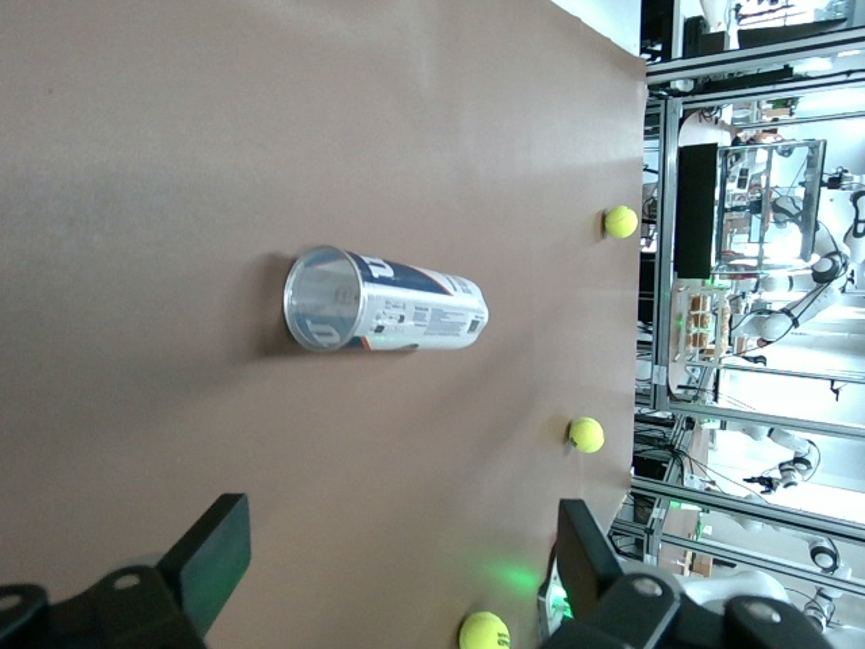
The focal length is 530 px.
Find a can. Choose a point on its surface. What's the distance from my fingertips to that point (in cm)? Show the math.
Where the fingertips would meet: pixel (403, 528), depth ≈ 16.4 cm
Can: pixel (358, 318), depth ≈ 38.5 cm
Forward = object depth - fingertip depth = 38.5 - 16.4 = 22.1 cm
Right of the fingertips ≈ -4.7 cm
Down from the fingertips ≈ -7.1 cm
Distance = √(forward² + right² + down²) = √(22.1² + (-4.7)² + (-7.1)²) = 23.7 cm
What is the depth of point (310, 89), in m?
0.40
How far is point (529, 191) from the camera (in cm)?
77.1
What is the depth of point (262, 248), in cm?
37.6
